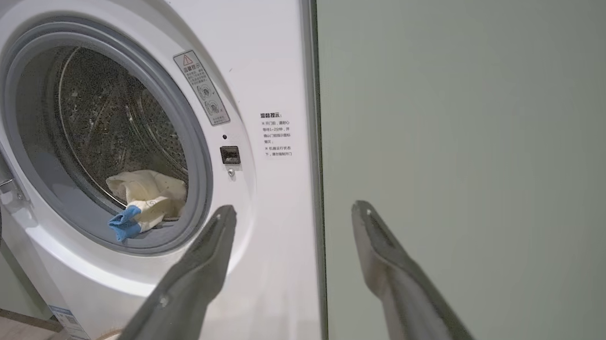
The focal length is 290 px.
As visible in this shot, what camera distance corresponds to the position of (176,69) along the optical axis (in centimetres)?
30.4

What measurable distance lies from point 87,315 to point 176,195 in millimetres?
326

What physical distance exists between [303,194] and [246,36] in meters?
0.171

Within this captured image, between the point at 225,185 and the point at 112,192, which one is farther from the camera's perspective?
the point at 112,192

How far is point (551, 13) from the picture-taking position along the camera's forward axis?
0.710 ft

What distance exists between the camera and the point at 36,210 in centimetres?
45.9

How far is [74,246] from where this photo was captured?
478 millimetres

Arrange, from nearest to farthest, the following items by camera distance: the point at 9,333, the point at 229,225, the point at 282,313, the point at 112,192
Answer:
the point at 229,225 < the point at 282,313 < the point at 112,192 < the point at 9,333

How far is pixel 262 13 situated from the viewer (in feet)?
0.821

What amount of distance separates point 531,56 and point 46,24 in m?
0.493

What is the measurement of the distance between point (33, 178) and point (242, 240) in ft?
1.169

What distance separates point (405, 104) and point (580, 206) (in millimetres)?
205

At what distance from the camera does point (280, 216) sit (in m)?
0.341

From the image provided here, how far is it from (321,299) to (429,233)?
178mm

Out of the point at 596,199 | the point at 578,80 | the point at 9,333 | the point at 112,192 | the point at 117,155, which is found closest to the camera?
the point at 578,80

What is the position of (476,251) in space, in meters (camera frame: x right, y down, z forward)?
(0.193, 0.091, 0.316)

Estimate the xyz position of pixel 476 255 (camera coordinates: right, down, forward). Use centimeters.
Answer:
(19.4, 9.6, 31.8)

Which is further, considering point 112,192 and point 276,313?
point 112,192

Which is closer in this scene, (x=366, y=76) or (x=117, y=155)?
(x=366, y=76)

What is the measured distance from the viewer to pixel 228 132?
32.6 cm

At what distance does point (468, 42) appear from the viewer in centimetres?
23.4

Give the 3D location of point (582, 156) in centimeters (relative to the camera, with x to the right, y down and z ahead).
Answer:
(25.6, -1.2, 25.7)

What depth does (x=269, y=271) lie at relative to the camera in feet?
1.261
